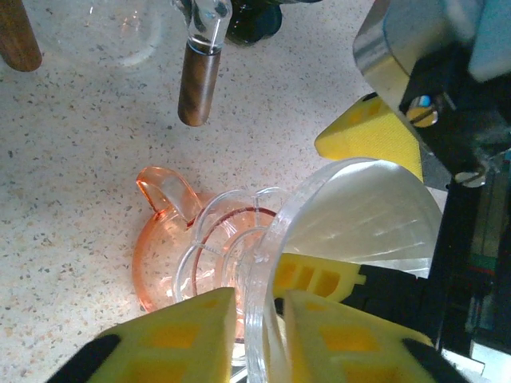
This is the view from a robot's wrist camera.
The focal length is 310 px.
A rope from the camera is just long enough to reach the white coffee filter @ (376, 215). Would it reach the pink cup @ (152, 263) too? no
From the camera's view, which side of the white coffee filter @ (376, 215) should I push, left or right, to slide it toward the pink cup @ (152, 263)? right
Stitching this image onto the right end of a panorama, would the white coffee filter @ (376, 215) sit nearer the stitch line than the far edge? no
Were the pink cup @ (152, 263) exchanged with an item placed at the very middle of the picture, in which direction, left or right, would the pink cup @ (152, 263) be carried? right
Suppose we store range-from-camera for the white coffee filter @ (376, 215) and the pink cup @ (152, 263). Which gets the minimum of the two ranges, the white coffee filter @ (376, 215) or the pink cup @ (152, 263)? the white coffee filter
